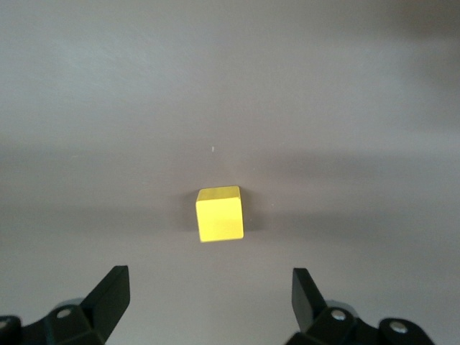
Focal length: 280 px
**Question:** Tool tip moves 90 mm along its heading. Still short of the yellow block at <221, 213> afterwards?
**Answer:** yep

